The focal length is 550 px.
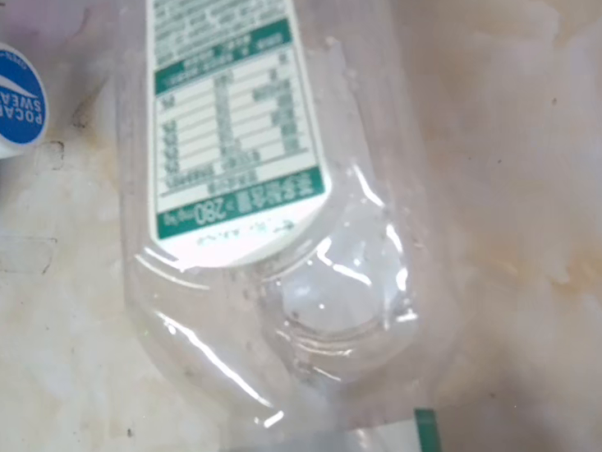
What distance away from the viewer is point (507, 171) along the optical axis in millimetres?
137

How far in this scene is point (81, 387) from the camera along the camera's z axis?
0.524 feet

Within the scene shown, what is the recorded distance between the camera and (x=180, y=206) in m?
0.092

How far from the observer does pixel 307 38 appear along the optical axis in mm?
96

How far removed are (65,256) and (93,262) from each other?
12 mm

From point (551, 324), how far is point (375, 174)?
6.0 centimetres

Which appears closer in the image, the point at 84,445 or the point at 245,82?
the point at 245,82

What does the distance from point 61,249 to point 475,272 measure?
0.130 meters

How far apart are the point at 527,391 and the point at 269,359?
0.064 metres

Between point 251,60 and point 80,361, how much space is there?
11.0 cm

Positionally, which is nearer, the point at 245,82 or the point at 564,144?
the point at 245,82

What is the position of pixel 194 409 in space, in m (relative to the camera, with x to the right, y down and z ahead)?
(-0.029, 0.047, 0.145)

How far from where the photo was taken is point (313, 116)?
0.298 feet

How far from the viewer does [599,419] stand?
4.44 inches

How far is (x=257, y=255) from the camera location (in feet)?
0.289

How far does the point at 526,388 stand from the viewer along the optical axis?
0.119 meters

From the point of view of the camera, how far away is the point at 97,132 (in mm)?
191

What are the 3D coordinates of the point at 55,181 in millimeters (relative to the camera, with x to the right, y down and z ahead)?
(-85, -14, 191)

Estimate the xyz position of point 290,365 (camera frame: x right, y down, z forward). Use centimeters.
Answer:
(-0.2, 2.1, 8.7)

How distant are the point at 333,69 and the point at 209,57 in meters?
0.022
